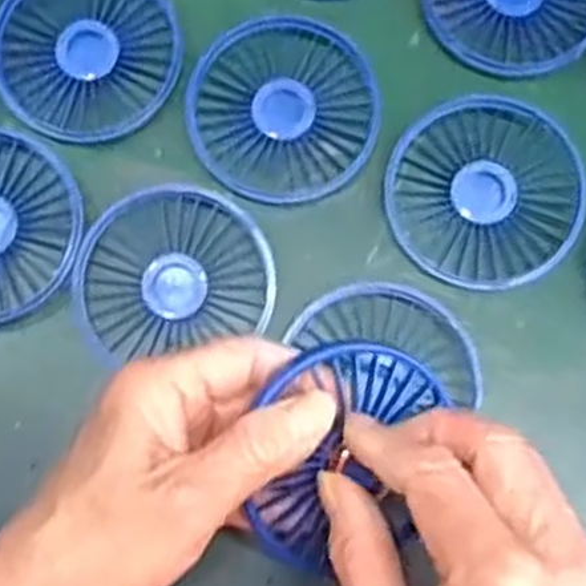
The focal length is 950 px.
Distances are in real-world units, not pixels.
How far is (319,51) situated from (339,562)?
23.2 cm

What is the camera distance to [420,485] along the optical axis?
0.310 m

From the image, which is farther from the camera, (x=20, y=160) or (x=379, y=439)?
(x=20, y=160)

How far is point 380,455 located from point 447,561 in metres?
0.050

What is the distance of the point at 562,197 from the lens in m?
0.430

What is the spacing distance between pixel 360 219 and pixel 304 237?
0.089 ft

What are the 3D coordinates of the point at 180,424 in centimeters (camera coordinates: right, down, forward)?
(-4.0, 4.6, 33.5)

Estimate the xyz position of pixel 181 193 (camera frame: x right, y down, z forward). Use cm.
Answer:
(-5.0, -4.4, 42.2)

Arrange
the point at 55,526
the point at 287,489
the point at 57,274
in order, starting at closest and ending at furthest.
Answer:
the point at 55,526, the point at 287,489, the point at 57,274

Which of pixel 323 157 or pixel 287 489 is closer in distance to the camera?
pixel 287 489

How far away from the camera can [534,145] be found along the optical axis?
43.4 centimetres

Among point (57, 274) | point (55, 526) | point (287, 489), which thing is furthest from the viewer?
point (57, 274)

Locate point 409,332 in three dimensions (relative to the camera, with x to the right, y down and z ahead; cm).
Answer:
(5.4, 1.8, 43.9)

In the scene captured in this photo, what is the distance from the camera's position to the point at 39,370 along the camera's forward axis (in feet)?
1.381

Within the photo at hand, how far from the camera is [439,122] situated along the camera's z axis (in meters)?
0.440

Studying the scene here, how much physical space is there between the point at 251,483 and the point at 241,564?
10.0 cm

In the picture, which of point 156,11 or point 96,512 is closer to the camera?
point 96,512

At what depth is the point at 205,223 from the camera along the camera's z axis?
42.4cm

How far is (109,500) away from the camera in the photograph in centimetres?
31.5

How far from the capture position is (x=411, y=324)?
440 millimetres

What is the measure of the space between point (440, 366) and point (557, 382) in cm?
5.2

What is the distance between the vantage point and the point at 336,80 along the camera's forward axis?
17.29 inches

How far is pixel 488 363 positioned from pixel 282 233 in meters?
0.110
